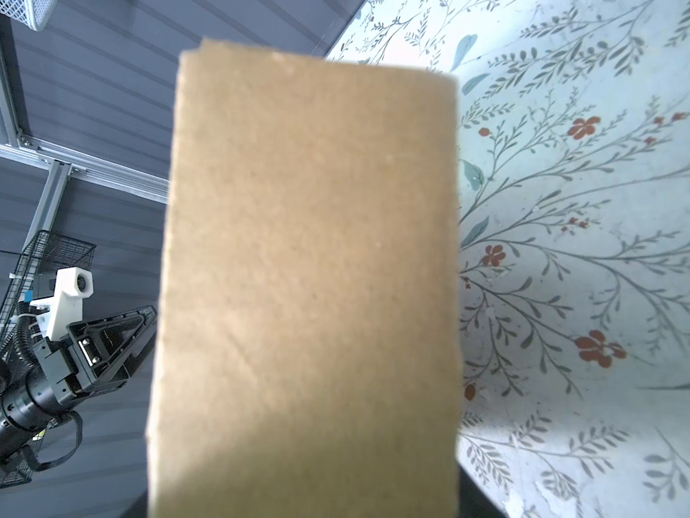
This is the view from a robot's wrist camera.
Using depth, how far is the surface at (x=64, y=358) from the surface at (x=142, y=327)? around 2.7 inches
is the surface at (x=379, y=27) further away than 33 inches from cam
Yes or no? no
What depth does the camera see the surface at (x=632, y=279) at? around 6.8 inches
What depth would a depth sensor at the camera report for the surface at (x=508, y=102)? around 9.4 inches
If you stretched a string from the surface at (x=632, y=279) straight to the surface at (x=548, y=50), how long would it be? around 6.2 inches
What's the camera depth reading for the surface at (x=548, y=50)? around 8.7 inches
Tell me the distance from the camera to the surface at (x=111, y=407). around 22.8 inches
